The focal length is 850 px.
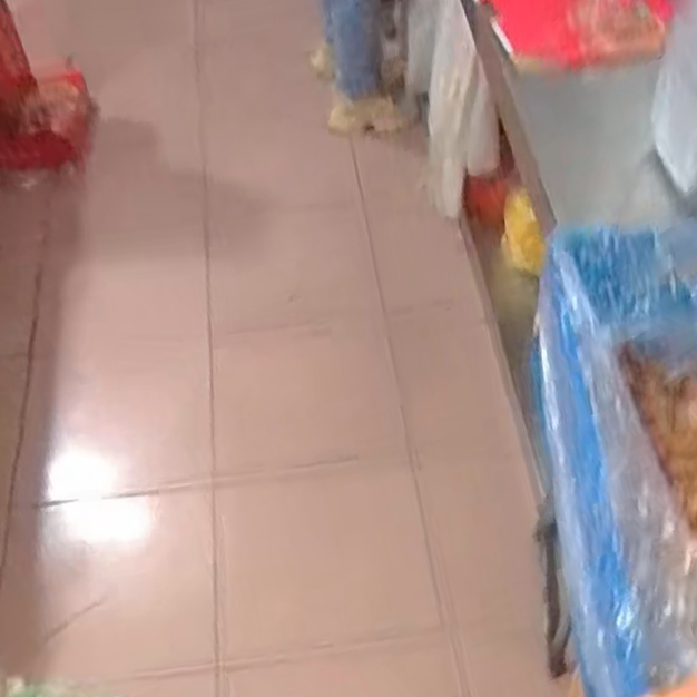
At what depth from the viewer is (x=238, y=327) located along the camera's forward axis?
1.941 metres

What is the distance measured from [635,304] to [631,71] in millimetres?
848

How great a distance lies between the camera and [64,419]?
2010 mm

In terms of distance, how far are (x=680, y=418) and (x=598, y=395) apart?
0.184 metres

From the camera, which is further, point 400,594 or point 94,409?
point 94,409

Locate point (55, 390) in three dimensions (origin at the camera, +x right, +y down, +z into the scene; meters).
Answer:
(-0.702, 0.113, 2.103)

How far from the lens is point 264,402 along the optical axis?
184.7 cm

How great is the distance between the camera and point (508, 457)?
1.869 m

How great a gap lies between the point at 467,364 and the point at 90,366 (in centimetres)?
89.2

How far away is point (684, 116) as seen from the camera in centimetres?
109.3

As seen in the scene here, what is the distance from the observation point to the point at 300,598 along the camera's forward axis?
169.4 centimetres

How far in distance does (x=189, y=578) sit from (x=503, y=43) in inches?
46.30

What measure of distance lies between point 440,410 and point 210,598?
2.268 ft

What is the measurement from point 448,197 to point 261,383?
78.8 centimetres

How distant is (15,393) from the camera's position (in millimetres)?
2145

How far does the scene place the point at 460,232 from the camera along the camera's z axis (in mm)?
2297

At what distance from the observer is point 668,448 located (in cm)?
82.4

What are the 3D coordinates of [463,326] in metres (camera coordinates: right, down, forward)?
(0.278, -0.040, 2.090)

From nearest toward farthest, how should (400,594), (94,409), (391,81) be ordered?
1. (400,594)
2. (94,409)
3. (391,81)

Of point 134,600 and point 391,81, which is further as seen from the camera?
point 391,81

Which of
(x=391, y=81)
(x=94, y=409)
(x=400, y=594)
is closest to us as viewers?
(x=400, y=594)

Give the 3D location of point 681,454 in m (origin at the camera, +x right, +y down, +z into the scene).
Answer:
(0.323, 0.104, 0.811)
